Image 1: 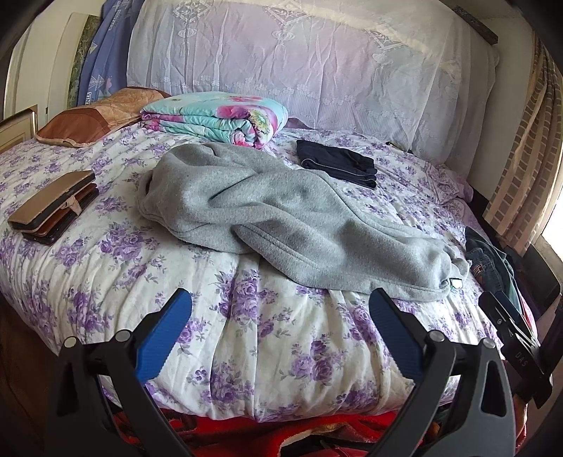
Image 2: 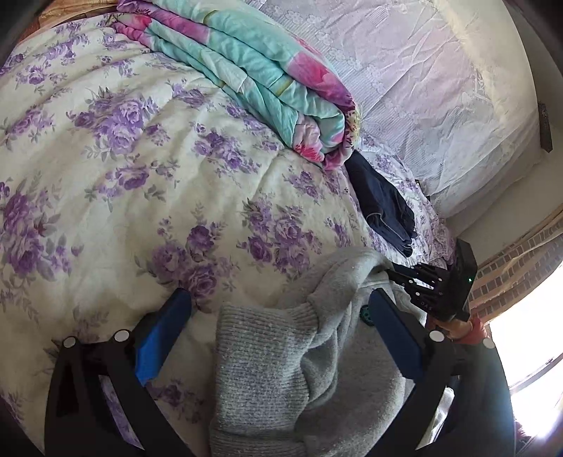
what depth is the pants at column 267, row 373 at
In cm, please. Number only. 7.8
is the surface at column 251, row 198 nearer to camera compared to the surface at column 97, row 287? no
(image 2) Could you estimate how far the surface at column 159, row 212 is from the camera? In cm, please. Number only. 10.7
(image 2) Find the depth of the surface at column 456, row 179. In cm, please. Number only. 66.7
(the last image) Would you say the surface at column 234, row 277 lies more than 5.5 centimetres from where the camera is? yes
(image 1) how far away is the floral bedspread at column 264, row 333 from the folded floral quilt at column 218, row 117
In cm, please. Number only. 58.2
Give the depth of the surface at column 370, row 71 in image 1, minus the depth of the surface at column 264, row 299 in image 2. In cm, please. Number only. 56.7
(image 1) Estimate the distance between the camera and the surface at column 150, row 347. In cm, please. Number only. 6.2
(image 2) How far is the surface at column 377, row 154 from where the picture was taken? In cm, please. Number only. 62.1
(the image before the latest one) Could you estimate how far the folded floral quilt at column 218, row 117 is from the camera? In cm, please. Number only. 55.1
